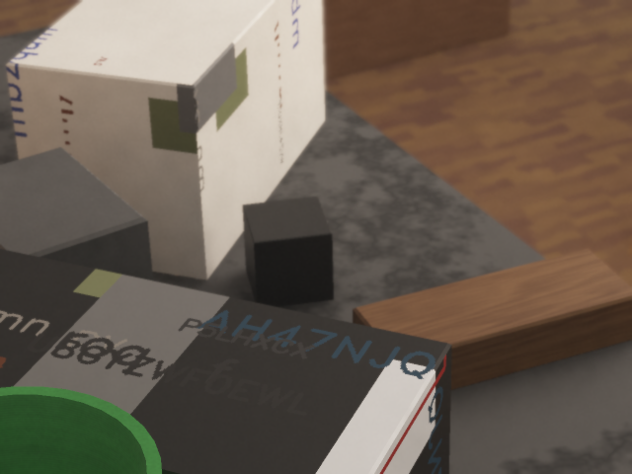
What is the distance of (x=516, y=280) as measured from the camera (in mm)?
511

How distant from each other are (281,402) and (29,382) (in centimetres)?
6.1

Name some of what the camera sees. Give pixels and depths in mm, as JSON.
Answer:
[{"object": "block", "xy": [288, 252], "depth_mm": 524}]

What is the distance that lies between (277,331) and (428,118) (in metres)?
2.250

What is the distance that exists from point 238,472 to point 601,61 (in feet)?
8.311

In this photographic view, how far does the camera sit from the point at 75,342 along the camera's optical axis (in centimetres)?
38.7

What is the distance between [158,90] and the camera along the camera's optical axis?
51.6 centimetres

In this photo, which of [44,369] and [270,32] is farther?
[270,32]

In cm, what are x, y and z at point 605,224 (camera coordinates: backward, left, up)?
(-230.5, -42.2, 1.8)

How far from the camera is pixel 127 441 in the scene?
33.0 centimetres

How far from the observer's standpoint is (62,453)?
0.345 metres

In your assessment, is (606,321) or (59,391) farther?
(606,321)

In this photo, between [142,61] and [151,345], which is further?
[142,61]

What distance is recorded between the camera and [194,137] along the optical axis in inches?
20.49

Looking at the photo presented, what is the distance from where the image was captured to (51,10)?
3.065 meters

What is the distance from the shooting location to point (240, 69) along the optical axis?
55.0 cm

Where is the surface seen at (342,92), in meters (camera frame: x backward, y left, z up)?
(-2.714, -0.045, 0.248)

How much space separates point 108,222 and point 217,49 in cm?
10.0
